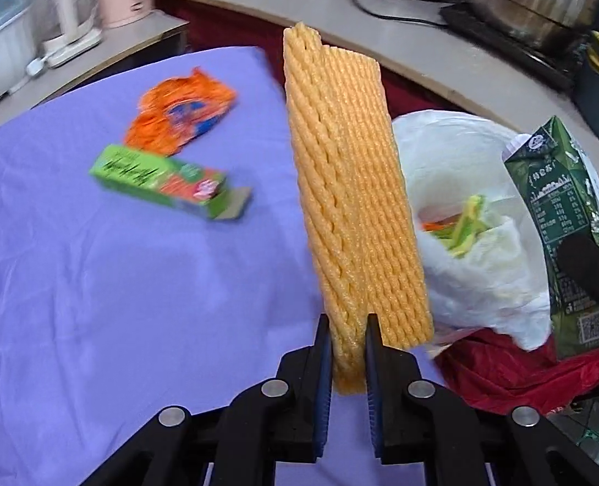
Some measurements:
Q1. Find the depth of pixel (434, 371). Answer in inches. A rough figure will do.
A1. 9 in.

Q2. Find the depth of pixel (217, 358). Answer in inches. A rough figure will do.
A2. 9 in.

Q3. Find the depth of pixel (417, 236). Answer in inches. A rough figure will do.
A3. 10 in.

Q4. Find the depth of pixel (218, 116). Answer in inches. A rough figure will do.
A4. 14 in.

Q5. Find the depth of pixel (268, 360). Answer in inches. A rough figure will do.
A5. 9 in.

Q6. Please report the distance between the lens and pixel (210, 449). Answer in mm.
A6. 66 mm.

